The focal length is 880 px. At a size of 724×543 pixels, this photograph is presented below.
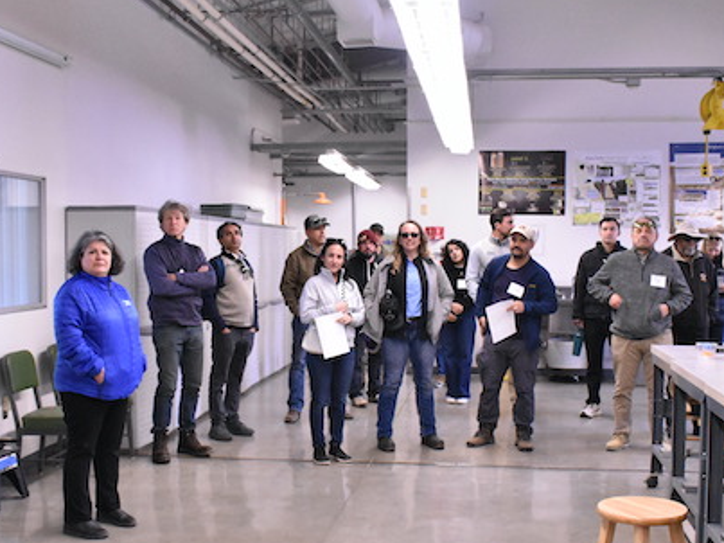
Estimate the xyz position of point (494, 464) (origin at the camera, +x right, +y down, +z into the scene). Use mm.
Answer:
(829, 1205, 5508)

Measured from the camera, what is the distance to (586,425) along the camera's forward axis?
6.76 m

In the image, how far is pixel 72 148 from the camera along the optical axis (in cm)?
612

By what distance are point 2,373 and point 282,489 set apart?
5.80ft

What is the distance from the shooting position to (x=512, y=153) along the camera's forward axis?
949cm

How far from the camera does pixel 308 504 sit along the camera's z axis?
466cm

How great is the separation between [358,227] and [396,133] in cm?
201

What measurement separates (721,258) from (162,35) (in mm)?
5385

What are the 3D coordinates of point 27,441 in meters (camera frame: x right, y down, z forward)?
(-2.07, 1.05, 5.40)

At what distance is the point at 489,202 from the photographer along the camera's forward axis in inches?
376

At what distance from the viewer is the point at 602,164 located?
30.7ft

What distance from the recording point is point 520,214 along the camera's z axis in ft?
31.1

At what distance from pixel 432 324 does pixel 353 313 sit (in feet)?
1.74

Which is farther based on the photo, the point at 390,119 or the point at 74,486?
the point at 390,119

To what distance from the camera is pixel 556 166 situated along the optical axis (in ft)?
30.9

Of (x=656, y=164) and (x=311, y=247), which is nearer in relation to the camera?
(x=311, y=247)

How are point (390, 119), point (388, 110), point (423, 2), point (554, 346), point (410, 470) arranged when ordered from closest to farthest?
point (423, 2)
point (410, 470)
point (554, 346)
point (388, 110)
point (390, 119)

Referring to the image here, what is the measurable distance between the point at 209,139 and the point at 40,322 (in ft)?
14.3

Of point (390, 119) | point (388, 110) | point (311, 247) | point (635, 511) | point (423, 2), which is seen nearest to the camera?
point (635, 511)

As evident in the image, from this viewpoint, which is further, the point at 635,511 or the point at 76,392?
the point at 76,392

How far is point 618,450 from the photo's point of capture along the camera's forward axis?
5866 millimetres

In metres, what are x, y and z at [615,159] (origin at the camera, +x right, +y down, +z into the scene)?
(2.65, -1.17, 9.37)

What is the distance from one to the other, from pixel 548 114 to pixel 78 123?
5.15 meters
